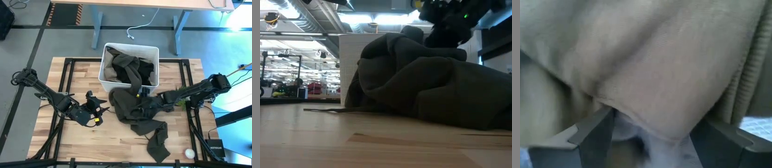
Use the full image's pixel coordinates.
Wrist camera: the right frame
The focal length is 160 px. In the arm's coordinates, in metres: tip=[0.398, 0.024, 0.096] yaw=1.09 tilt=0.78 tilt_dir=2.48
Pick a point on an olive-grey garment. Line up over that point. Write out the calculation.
Olive-grey garment: at (650, 108)
Going straight down, the gripper lands at: (650, 116)
Error right in the image ≈ -0.006 m
Error up in the image ≈ -0.001 m
Image right, in the arm's axes = (cos(yaw), sin(yaw)) = (cos(1.09), sin(1.09)) = (0.462, 0.887)
Image up, in the arm's axes = (-sin(yaw), cos(yaw)) = (-0.887, 0.462)
Move = error right * image right + error up * image up = -0.006 * (0.462, 0.887) + (-0.001) * (-0.887, 0.462) = (-0.002, -0.006) m
New position = tip + move = (0.398, 0.024) + (-0.002, -0.006) = (0.396, 0.018) m
Distance to move = sqrt((-0.002)^2 + (-0.006)^2) = 0.006 m
Lined up before the move (within 0.02 m)? 0.006 < 0.02, so yes
